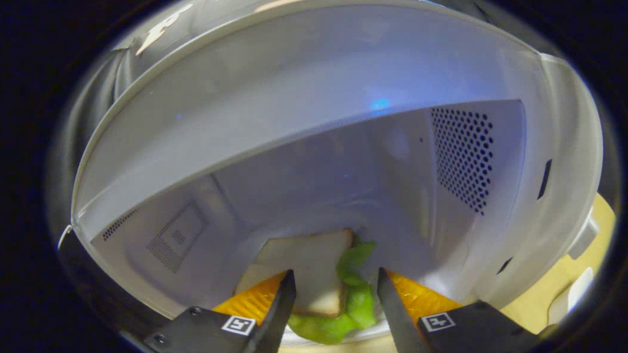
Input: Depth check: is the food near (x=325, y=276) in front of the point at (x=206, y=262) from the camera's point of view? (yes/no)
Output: yes
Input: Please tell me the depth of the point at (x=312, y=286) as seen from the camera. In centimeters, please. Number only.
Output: 13.3
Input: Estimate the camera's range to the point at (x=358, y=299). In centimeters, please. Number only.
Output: 11.8
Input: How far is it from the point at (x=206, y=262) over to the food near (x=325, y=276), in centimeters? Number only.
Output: 19.3
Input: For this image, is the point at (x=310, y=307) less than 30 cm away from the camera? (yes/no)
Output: yes
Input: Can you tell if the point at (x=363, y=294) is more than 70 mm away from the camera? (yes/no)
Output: yes
